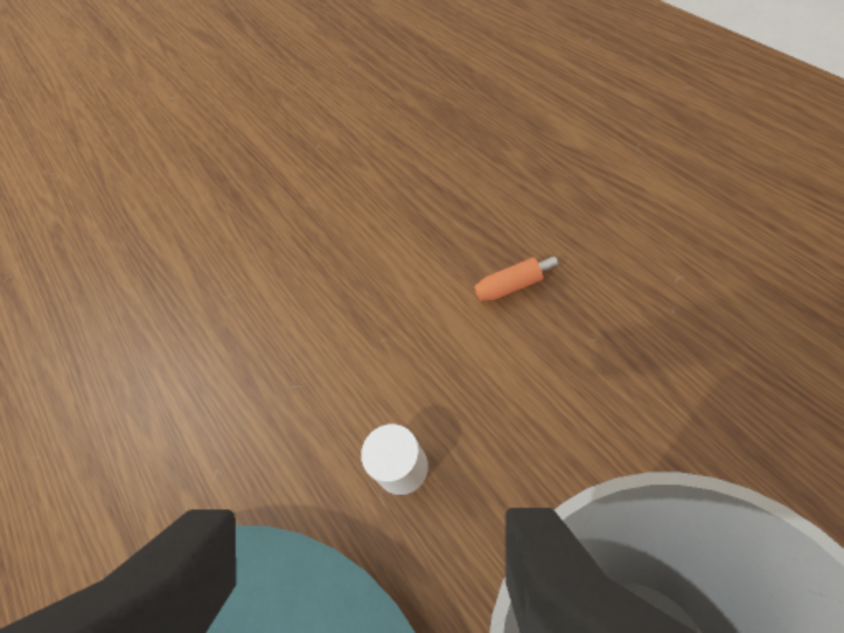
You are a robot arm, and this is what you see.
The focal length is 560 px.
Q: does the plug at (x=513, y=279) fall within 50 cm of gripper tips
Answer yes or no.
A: yes
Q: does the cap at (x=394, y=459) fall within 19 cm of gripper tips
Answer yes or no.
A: yes
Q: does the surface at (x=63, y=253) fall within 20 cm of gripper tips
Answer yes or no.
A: no
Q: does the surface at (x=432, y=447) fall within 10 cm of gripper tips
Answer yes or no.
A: no
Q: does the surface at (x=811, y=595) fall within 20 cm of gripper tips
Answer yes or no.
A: yes
